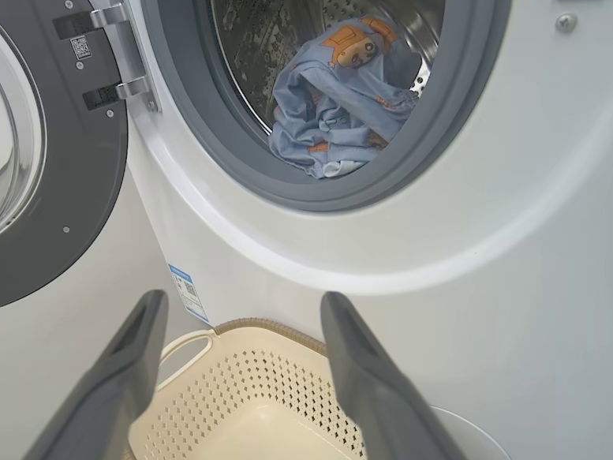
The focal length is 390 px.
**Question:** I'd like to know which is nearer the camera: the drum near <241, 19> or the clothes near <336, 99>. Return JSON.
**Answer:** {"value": "clothes"}

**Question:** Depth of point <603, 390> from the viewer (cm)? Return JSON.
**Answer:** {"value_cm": 27.5}

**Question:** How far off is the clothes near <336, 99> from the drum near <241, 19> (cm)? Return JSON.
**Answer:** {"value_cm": 32.6}

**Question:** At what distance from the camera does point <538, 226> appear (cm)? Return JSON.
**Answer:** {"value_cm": 25.4}

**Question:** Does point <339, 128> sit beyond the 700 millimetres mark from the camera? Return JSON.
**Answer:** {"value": false}

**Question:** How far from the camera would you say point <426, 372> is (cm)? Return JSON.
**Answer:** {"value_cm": 37.3}

